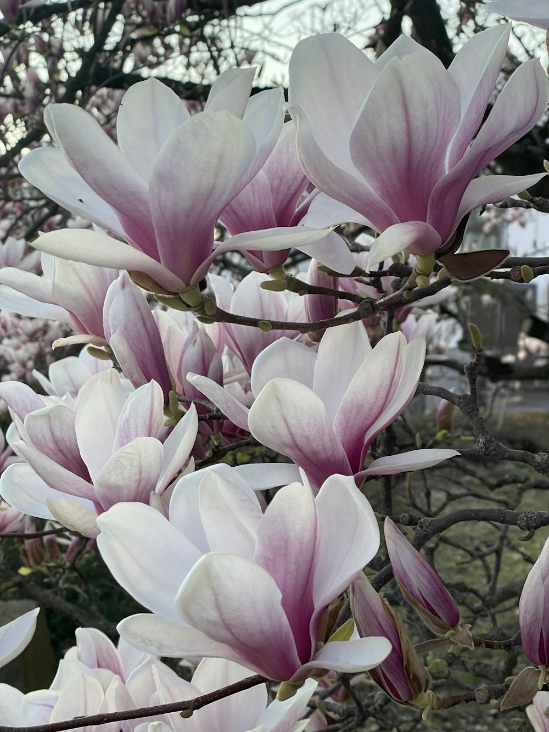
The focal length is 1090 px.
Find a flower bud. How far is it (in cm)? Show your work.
Position in the image: (402, 654)
Edge pixels: (357, 580), (415, 705)
Size in pixels = √((415 − 357)² + (705 − 580)²) = 138 px
Actual size ≈ 5.9 cm
Depth = focal length × actual size / size in pixels = 1090 × 5.9 / 138 = 46.6 cm
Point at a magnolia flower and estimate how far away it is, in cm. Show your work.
Position in the image: (158, 180)
Edge pixels: (35, 242), (272, 147)
Size in pixels = √((272 − 35)² + (242 − 147)²) = 255 px
Actual size ≈ 10.3 cm
Depth = focal length × actual size / size in pixels = 1090 × 10.3 / 255 = 44.0 cm
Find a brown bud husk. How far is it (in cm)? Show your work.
Position in the image: (409, 663)
Edge pixels: (380, 592), (415, 705)
Size in pixels = √((415 − 380)² + (705 − 592)²) = 118 px
Actual size ≈ 5.1 cm
Depth = focal length × actual size / size in pixels = 1090 × 5.1 / 118 = 47.1 cm
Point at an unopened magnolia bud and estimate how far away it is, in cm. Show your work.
Position in the image: (421, 584)
Edge pixels: (386, 518), (449, 630)
Size in pixels = √((449 − 386)² + (630 − 518)²) = 129 px
Actual size ≈ 5.6 cm
Depth = focal length × actual size / size in pixels = 1090 × 5.6 / 129 = 47.3 cm
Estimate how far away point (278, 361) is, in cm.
50.5
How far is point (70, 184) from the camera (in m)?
0.466
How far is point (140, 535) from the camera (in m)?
0.412
